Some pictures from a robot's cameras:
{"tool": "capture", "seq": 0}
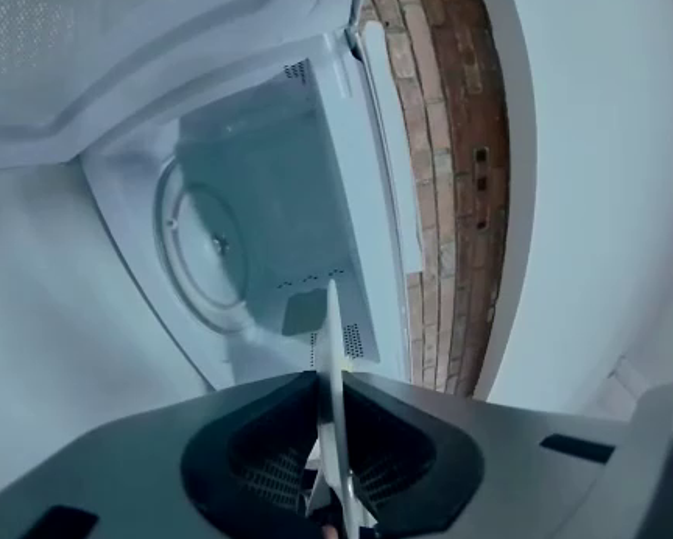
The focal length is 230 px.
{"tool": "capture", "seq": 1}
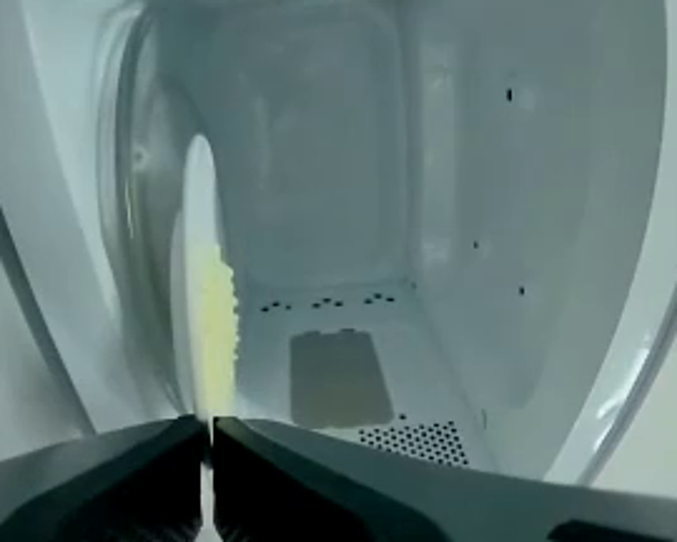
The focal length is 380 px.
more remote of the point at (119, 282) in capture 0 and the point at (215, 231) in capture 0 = point at (215, 231) in capture 0
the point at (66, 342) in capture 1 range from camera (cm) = 10.9
